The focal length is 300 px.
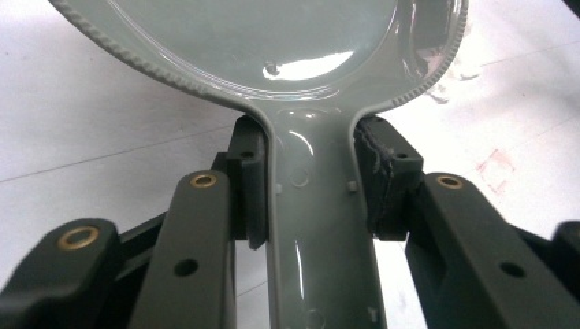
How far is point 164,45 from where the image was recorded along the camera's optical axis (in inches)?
4.16

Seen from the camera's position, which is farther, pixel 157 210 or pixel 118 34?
pixel 157 210

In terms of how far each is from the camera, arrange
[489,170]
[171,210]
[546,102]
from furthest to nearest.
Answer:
[546,102] > [489,170] > [171,210]

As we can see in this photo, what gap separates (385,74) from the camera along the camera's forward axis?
4.95 inches

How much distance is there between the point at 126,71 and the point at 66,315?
0.164 meters

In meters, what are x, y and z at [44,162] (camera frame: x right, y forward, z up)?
(-0.118, 0.141, 0.001)

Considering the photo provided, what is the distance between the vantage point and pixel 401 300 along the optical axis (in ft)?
0.572

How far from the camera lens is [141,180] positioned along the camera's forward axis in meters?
0.154

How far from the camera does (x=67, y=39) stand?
0.172m

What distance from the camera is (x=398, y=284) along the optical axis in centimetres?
17.8

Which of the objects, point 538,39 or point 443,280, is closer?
point 443,280

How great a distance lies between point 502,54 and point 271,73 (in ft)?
1.184

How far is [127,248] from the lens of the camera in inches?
2.68

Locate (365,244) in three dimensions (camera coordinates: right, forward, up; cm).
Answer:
(2.2, 8.8, -2.4)

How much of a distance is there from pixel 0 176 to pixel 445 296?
0.590ft

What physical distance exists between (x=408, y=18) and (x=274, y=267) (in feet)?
0.427

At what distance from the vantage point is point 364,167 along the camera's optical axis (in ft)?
0.308
